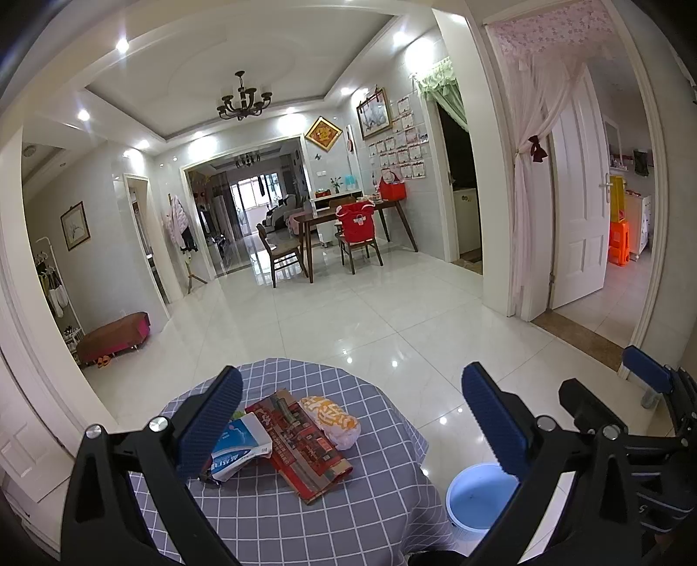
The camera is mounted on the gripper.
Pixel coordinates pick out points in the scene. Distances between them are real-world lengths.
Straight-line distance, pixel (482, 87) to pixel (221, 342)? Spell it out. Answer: two hundred eighty centimetres
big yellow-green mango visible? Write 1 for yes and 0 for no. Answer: 0
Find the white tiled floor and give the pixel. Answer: (370, 322)
